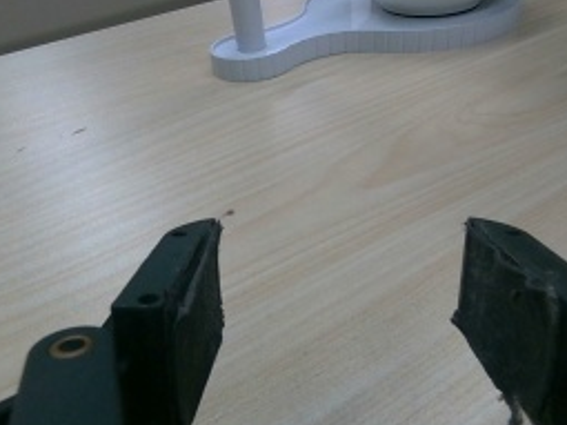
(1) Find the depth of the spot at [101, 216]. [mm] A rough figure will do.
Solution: 216
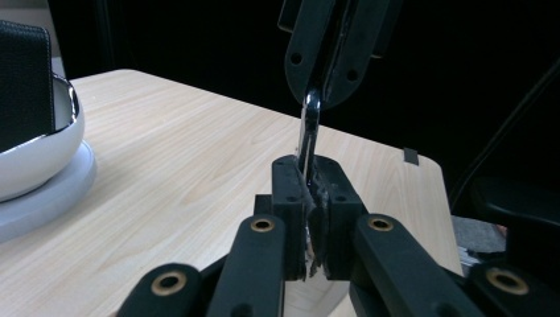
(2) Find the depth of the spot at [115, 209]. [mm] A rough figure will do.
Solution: 248
